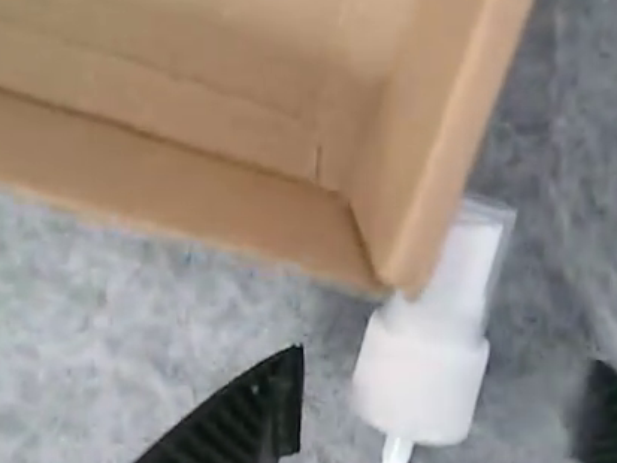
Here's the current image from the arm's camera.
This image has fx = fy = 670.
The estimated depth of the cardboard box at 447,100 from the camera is 0.075 meters.
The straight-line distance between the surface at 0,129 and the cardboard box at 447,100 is 0.062 meters.
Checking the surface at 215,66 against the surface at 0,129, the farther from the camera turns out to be the surface at 215,66.
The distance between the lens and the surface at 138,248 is 0.133 meters.
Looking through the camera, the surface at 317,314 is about 0.131 meters away.
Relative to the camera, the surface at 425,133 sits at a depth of 0.081 meters.
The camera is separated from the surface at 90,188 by 0.083 meters.
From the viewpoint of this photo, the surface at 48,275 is 0.135 meters away.
